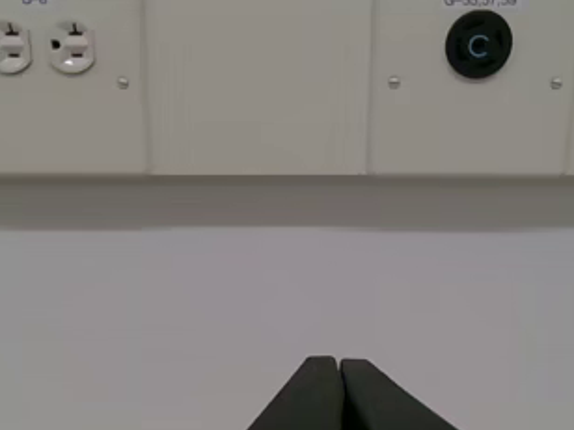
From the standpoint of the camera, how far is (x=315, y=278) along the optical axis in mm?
524

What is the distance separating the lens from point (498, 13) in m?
0.428

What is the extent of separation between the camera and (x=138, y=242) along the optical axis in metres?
0.511

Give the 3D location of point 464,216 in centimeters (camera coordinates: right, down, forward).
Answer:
(12.6, 0.2, 51.6)

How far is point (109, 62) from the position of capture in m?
0.427

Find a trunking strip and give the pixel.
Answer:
(261, 77)

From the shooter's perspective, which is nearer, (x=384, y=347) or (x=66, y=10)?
(x=66, y=10)

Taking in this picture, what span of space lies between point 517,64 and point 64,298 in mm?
344

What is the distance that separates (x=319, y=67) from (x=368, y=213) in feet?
0.401

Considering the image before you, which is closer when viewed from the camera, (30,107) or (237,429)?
(30,107)

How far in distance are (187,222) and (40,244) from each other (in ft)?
0.347

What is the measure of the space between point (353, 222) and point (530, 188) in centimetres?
12.6

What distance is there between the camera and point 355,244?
1.701 ft

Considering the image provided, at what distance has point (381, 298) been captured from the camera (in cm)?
53.1

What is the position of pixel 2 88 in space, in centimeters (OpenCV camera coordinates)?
(-16.8, -7.4, 42.8)

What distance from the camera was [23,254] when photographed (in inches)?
20.06

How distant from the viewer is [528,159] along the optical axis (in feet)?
1.498
